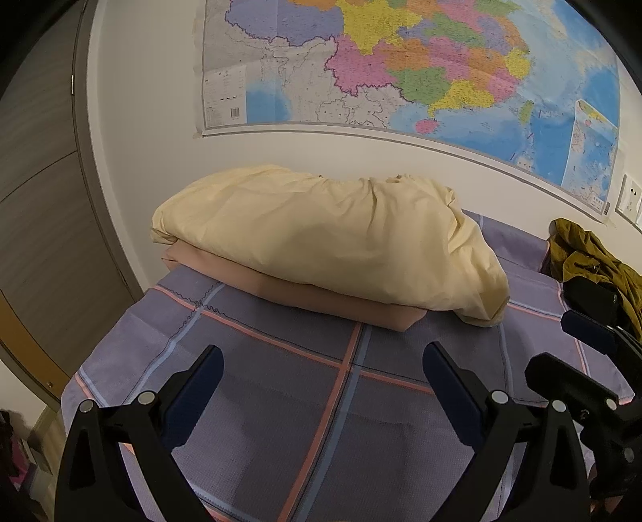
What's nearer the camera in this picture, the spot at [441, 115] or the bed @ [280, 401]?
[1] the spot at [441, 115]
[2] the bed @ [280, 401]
2
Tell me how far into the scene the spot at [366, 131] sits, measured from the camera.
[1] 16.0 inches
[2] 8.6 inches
1
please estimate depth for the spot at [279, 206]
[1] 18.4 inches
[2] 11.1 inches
2
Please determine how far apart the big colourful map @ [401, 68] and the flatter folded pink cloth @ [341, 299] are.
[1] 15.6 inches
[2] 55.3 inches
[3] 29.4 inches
1
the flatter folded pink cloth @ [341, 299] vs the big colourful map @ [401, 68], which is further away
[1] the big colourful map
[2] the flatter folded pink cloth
1
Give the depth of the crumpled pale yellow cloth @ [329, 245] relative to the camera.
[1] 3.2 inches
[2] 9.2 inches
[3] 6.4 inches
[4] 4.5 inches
2
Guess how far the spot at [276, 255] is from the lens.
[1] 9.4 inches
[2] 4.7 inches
1
